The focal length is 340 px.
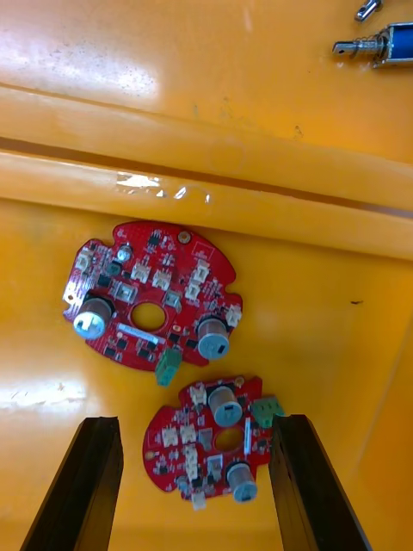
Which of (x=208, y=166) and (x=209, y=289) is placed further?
(x=209, y=289)

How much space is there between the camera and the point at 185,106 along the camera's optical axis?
0.162m

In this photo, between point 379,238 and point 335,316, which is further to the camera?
point 335,316

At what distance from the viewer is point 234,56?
0.157 m

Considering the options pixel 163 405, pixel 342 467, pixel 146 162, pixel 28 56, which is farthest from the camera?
pixel 342 467

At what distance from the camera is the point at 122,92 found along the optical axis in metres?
0.158

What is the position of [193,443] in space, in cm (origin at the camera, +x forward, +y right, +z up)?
(20.4, -0.3, -10.7)

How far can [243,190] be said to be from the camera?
0.126m

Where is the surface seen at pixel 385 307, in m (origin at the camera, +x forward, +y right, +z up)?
(0.203, 0.113, -0.025)

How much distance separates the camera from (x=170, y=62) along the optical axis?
6.13 inches

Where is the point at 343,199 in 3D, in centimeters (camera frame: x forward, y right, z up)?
(12.7, 5.5, 2.6)

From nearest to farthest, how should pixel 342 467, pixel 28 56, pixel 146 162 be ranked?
pixel 146 162 → pixel 28 56 → pixel 342 467

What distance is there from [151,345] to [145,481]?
0.350 ft

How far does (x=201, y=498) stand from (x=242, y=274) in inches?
5.82

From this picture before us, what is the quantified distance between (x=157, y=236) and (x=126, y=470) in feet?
0.531

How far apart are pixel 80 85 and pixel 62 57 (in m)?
0.014

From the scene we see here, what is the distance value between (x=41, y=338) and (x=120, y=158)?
12.2 cm

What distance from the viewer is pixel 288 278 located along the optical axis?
0.192m

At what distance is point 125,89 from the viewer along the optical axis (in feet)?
0.516

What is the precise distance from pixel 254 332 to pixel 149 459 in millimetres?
99

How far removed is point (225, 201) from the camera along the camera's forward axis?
12.8cm

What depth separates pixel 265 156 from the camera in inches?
4.64

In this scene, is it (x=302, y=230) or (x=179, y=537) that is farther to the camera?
(x=179, y=537)
